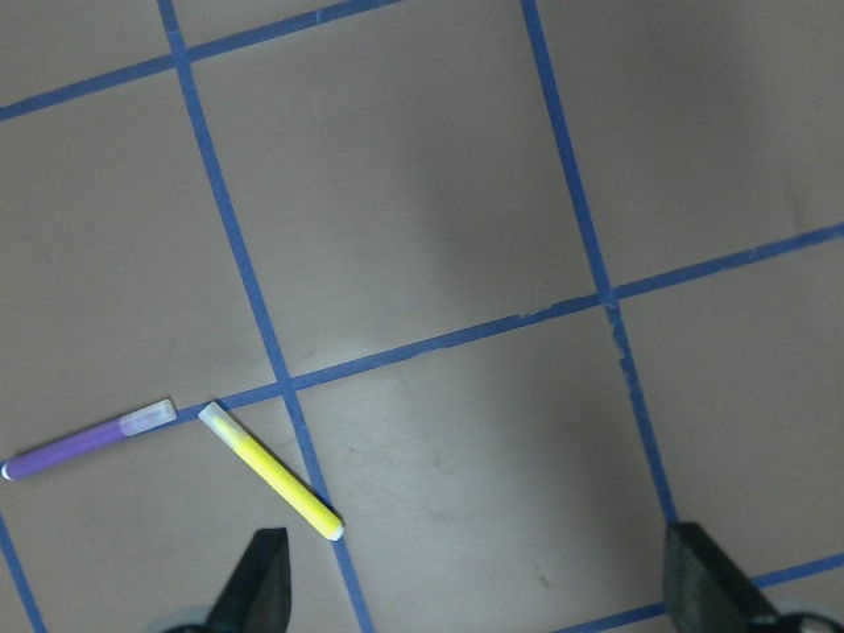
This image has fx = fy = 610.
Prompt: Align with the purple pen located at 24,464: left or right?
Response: left

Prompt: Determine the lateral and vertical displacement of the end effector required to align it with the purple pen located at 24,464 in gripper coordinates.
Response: 30.5 centimetres left, then 8.0 centimetres down

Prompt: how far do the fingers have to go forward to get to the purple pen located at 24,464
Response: 27.1 centimetres

